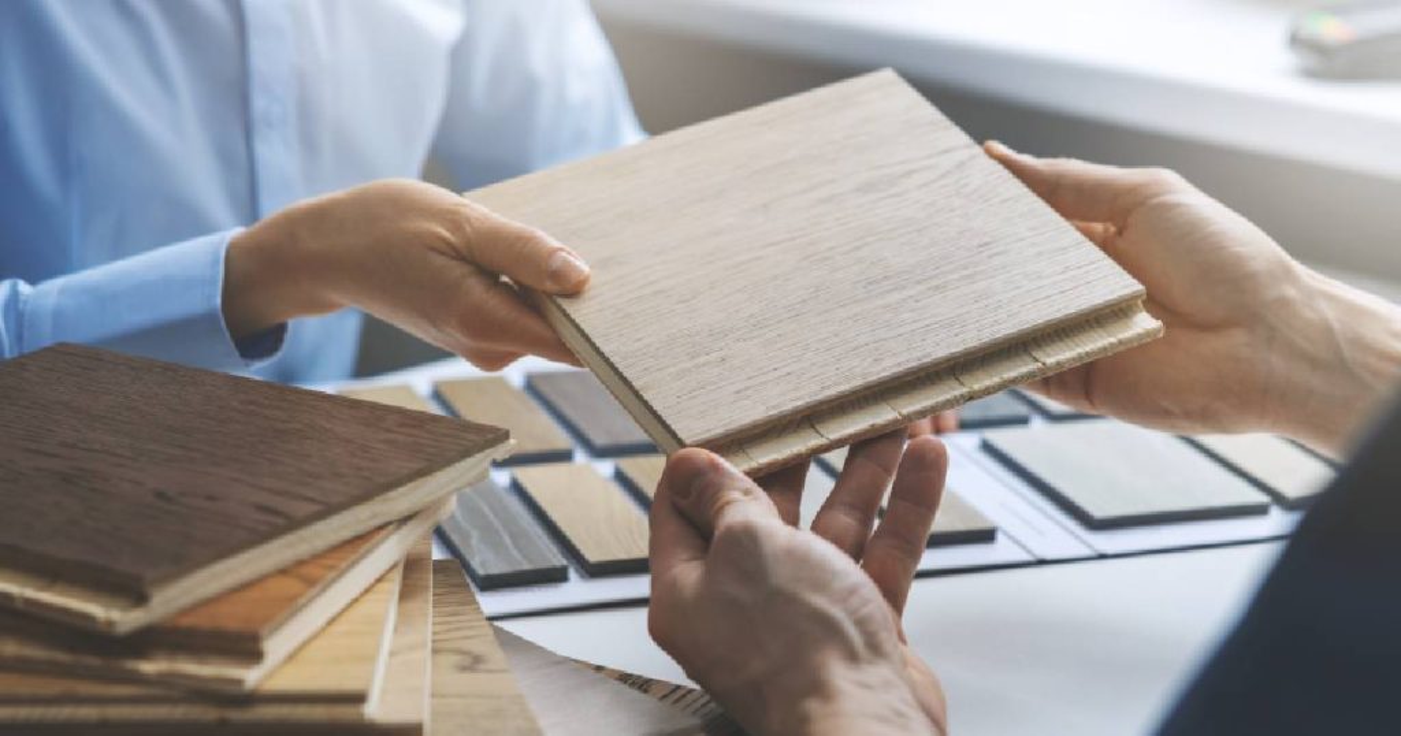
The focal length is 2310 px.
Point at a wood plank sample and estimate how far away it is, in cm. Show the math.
Location: (792, 285)
Endpoints: (467, 194), (1140, 290)
Apparent span = √((1140 − 467)² + (290 − 194)²) = 680 px
Physical span ≈ 26.7 cm
Distance = focal length × physical span / apparent span = 2310 × 26.7 / 680 = 90.7 cm
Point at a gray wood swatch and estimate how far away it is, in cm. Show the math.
Location: (1122, 474)
Endpoints: (985, 446), (1268, 502)
Apparent span = √((1268 − 985)² + (502 − 446)²) = 288 px
Physical span ≈ 13.1 cm
Distance = focal length × physical span / apparent span = 2310 × 13.1 / 288 = 105.1 cm
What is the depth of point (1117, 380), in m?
1.039
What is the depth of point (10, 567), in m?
0.738
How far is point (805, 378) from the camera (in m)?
0.852
